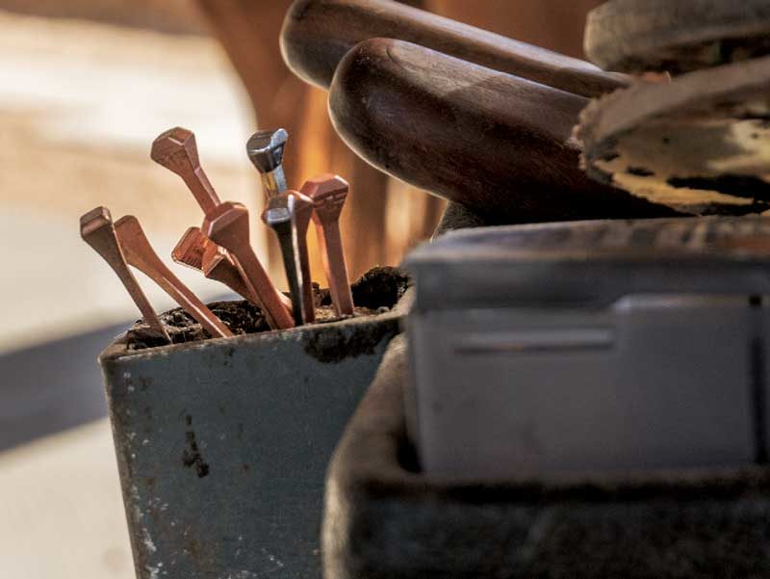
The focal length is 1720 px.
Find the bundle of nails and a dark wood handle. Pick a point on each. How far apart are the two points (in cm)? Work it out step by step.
Bundle of nails: pixel (232, 239), depth ≈ 38.0 cm
Dark wood handle: pixel (471, 134), depth ≈ 40.5 cm
Gap in the image plane ≈ 6.0 cm
Depth gap = 40.5 - 38.0 = 2.5 cm
Straight-line distance = √(gap in the image plane² + depth gap²) = √(6.0² + 2.5²) = 6.5 cm
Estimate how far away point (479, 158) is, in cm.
40.8
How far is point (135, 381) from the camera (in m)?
0.371
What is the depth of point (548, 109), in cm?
40.7
